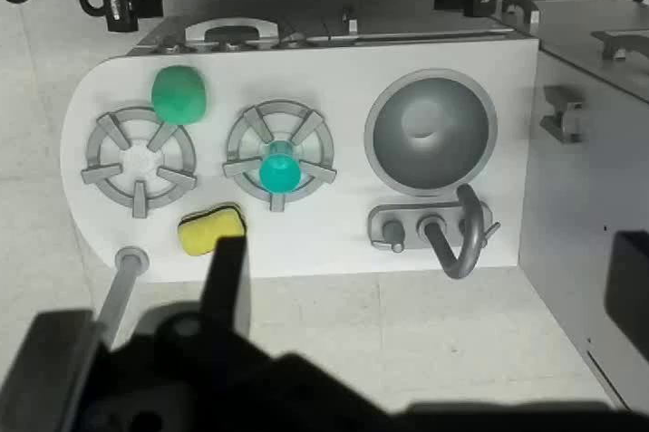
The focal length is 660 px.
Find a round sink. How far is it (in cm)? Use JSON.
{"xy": [426, 135], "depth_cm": 81.8}
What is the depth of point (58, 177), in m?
1.304
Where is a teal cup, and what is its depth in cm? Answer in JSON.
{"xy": [280, 172], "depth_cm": 78.0}
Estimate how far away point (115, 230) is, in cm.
85.5
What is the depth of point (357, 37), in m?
0.806
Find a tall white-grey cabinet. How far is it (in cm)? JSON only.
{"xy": [605, 199], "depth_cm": 65.2}
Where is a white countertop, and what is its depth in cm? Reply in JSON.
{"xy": [336, 244], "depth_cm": 87.0}
